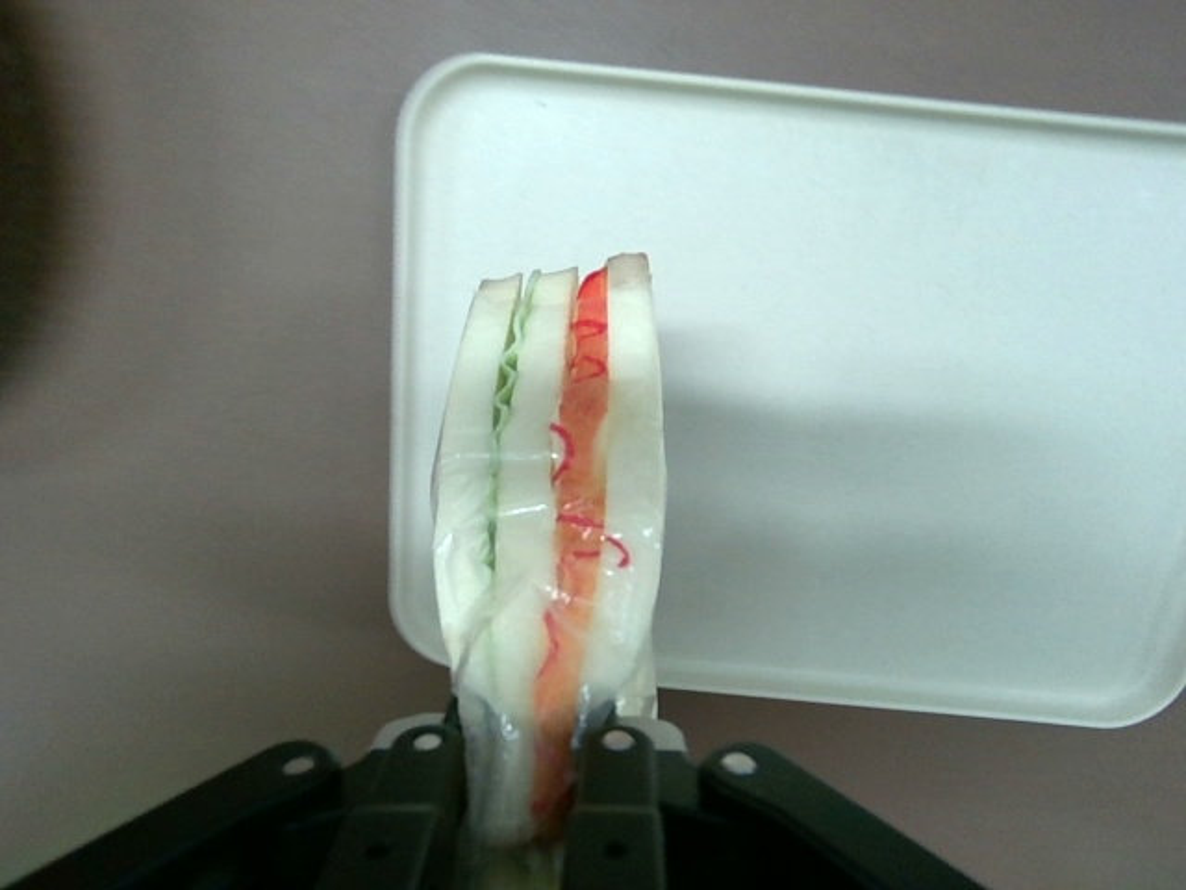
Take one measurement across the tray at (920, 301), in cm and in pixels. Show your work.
True size ~ 27.5 cm
Opposite edges: (765, 696), (820, 89)
Size in the image = sqrt((820 - 765)**2 + (696 - 89)**2) = 609 px
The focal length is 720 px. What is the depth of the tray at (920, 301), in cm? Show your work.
Distance = focal length * true size / size in the image = 720 * 27.5 / 609 = 32.5 cm
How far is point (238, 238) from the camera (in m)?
0.30
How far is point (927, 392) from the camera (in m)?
0.31
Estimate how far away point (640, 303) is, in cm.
15.8
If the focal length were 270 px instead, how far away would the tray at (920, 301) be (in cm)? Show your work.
Distance = focal length * true size / size in the image = 270 * 27.5 / 609 = 12.2 cm
